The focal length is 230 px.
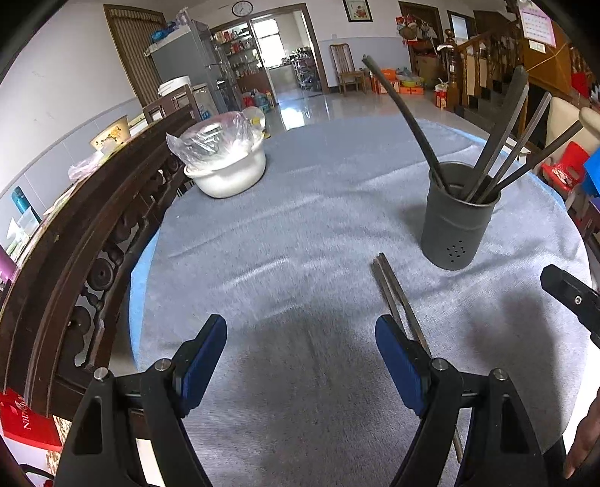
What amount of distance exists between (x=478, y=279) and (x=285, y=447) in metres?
0.261

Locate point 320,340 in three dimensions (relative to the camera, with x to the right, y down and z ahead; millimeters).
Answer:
(21, 95, 213)

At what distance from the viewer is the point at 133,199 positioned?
0.414 metres

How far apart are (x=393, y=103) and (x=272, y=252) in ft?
11.148

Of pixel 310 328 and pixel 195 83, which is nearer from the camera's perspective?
pixel 310 328

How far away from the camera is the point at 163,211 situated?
51.8 cm

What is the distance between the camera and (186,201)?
1.634ft

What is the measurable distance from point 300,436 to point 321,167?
436mm

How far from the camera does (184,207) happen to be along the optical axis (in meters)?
0.476

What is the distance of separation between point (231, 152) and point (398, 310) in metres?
0.362

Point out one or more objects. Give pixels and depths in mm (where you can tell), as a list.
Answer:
- carved dark wooden rail (92, 243)
- grey metal utensil holder (456, 220): 181 mm
- grey-blue cloth (300, 231): 328 mm

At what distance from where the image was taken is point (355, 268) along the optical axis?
0.864 feet

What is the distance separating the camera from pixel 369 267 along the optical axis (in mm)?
259

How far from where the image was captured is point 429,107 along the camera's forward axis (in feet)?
7.818

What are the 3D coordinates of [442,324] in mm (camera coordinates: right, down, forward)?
(141, 78, 187)

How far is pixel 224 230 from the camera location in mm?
376

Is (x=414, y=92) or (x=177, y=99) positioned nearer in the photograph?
(x=177, y=99)

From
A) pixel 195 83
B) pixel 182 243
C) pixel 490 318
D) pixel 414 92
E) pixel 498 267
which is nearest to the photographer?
pixel 490 318
